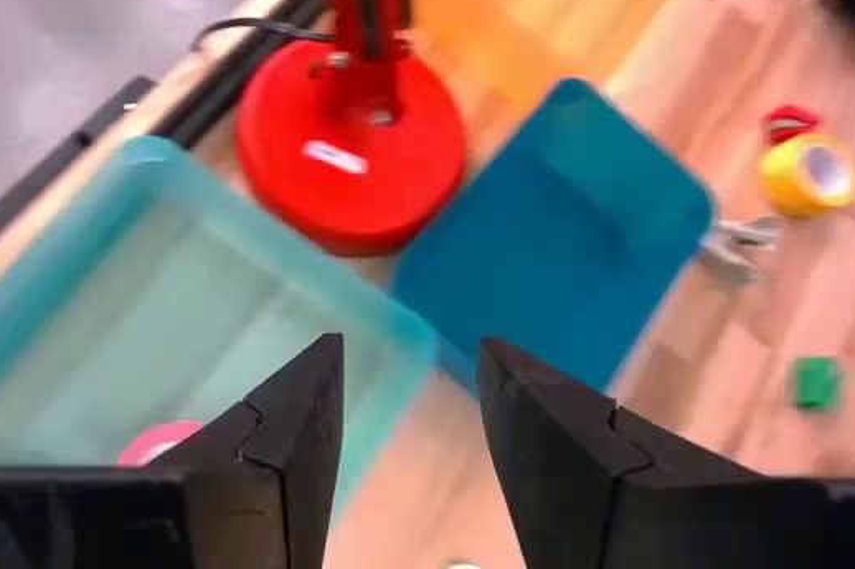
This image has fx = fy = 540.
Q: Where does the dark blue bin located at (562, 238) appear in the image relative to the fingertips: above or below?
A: above
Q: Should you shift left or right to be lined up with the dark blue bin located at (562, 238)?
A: right
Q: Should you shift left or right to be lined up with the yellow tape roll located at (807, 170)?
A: right
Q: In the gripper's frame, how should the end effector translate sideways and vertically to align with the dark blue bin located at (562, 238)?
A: right by 12.5 cm / down by 4.5 cm
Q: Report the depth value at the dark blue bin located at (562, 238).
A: 36.9 cm
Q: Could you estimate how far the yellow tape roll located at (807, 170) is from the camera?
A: 40.1 cm
